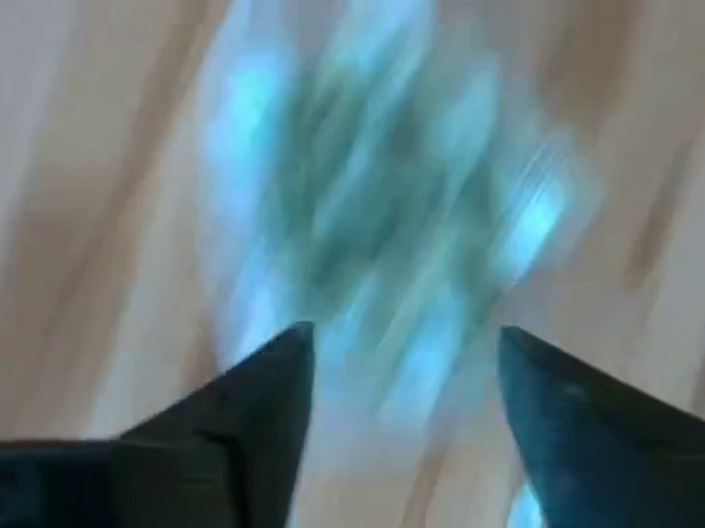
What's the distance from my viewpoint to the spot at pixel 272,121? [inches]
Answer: 7.4 inches, roughly.
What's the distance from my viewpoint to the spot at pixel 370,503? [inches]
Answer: 7.7 inches, roughly.
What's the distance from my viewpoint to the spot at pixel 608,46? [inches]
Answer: 8.7 inches, roughly.
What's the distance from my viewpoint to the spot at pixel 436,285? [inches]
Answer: 7.9 inches, roughly.
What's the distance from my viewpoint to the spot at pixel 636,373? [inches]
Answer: 8.7 inches, roughly.
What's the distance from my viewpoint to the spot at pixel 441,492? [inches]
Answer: 7.9 inches, roughly.
